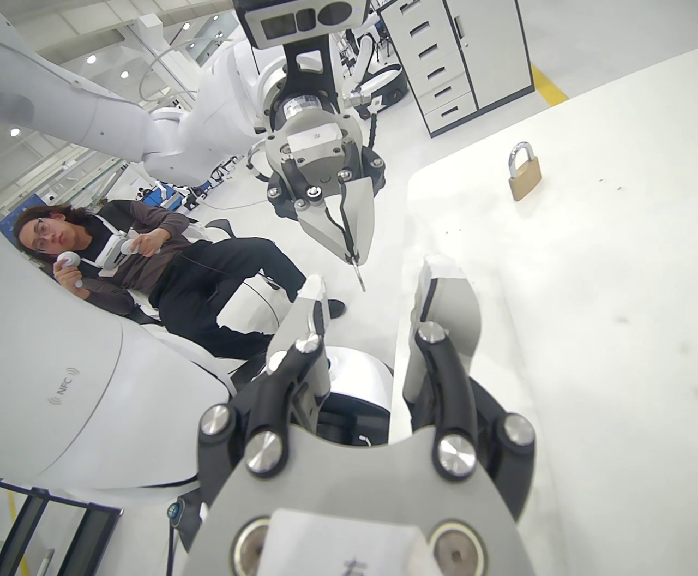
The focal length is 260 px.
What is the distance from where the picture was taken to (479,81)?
1643 millimetres

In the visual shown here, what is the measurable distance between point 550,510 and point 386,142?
2.610 metres

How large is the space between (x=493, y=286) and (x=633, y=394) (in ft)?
0.444

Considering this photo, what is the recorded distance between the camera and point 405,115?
2.528m

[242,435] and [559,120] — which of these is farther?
[559,120]

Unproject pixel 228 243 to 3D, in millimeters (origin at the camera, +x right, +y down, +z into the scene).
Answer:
(-635, -133, 1280)

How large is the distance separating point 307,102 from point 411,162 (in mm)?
1937

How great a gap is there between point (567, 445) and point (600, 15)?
3243mm

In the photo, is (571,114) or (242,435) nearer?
(242,435)

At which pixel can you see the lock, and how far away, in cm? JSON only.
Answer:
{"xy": [525, 174], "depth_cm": 30.5}

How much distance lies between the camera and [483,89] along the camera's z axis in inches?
66.03

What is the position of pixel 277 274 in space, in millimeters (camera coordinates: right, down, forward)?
(-434, 21, 1449)

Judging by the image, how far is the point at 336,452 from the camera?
0.182 feet

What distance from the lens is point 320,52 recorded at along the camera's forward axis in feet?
0.586

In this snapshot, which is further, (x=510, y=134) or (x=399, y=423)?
(x=510, y=134)

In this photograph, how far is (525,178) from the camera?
0.307 meters

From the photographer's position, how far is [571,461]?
0.510ft

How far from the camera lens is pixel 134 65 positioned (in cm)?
389.5
